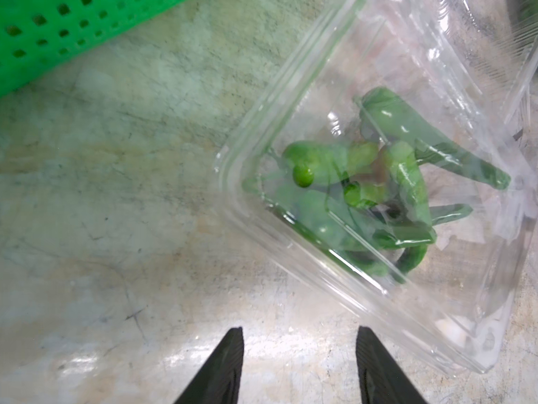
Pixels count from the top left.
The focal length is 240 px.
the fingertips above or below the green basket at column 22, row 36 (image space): below
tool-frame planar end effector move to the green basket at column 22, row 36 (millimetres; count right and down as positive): [-96, -100]
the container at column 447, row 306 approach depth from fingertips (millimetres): 96
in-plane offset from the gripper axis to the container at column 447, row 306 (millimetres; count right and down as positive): [136, 88]
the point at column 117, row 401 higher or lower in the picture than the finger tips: lower
